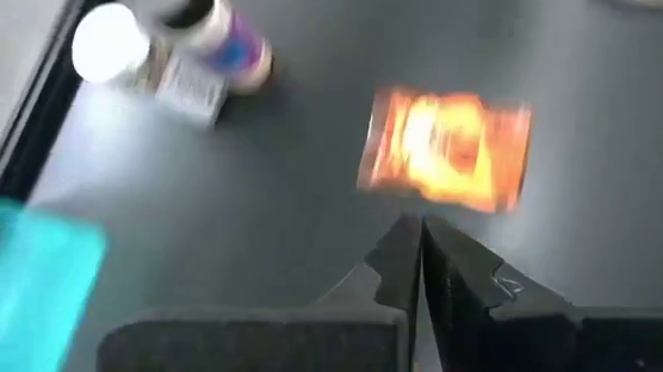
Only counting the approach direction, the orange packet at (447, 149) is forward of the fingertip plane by 173mm.
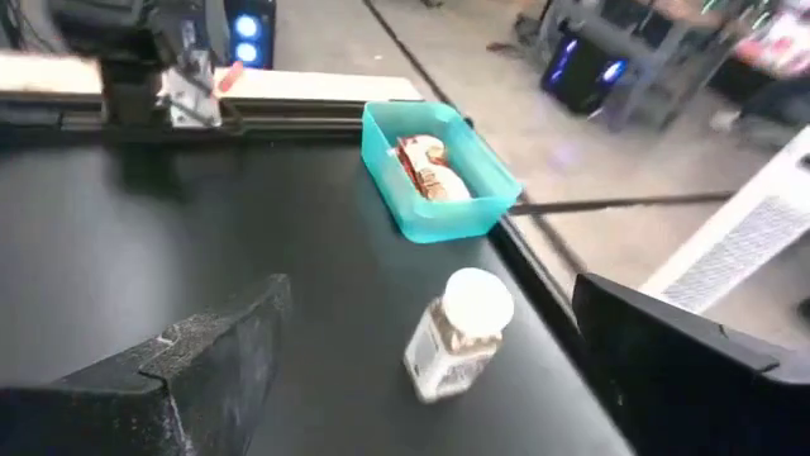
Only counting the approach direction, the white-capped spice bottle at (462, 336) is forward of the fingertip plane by 118mm.
